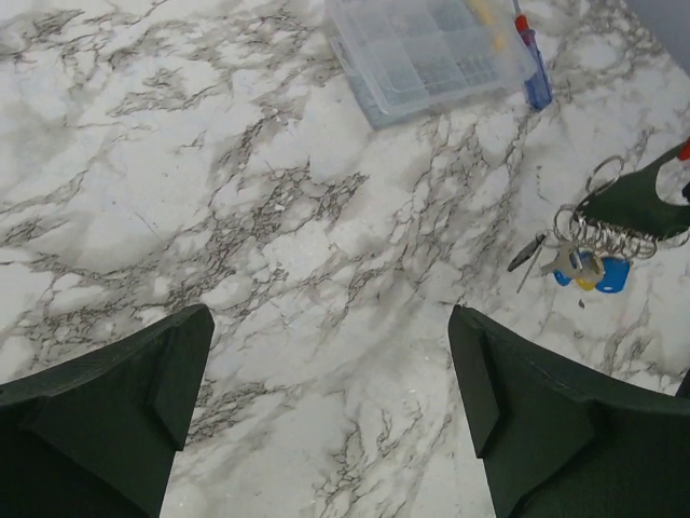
Let me know whether the spot at (542, 461) is farther from the camera than 0.1 m. (Y/N)

N

what is distance of the spot at (127, 177) to the camera
(Unit: m) Just the number.

0.325

How far from the camera would you say the spot at (157, 57) is? (Unit: m) Just the number.

0.362

Farther one, the spot at (613, 315) or the spot at (335, 428)?

spot at (613, 315)

Which is nearest the camera out of the spot at (88, 226) and the spot at (436, 126)?

spot at (88, 226)

